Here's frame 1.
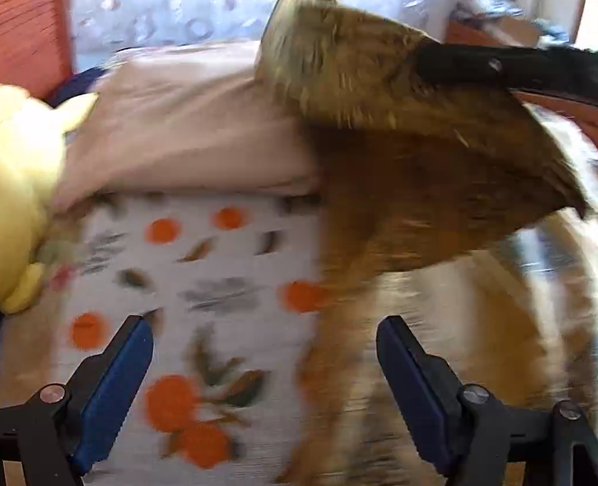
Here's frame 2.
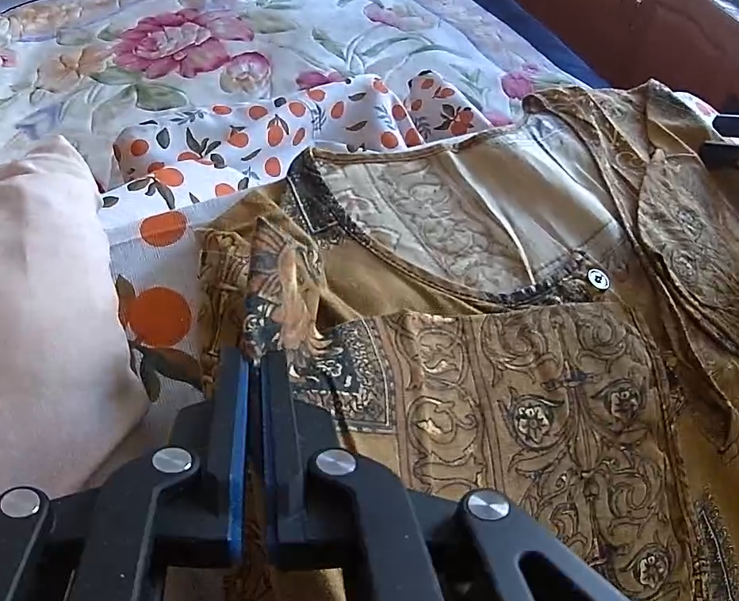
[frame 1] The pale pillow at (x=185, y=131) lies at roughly 21.7 cm from the camera.
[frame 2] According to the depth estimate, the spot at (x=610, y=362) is 18.1 cm from the camera.
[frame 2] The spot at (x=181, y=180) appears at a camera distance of 34.9 cm.
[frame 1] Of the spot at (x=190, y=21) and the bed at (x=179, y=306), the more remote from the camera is the spot at (x=190, y=21).
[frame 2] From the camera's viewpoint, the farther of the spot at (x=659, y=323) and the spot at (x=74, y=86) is the spot at (x=74, y=86).
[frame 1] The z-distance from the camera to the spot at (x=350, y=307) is 16.7 cm.
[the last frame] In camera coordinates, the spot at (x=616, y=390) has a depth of 17.2 cm.
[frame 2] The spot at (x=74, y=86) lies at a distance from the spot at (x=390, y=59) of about 53.9 cm.
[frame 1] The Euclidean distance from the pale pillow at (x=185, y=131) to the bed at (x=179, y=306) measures 11.8 cm.
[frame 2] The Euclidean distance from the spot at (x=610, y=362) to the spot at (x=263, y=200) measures 15.7 cm.
